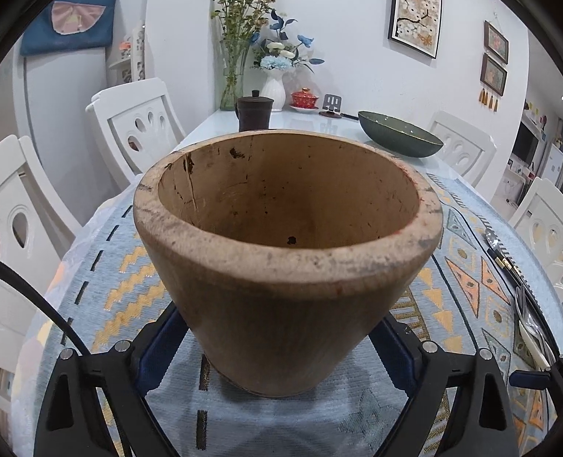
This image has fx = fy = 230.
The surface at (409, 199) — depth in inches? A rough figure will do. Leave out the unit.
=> 3
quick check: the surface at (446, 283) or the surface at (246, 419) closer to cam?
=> surface at (246, 419)
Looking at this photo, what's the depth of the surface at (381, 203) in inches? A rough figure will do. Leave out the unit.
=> 3
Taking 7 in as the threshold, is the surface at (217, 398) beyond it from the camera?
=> No
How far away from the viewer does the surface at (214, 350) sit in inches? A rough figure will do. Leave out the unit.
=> 3
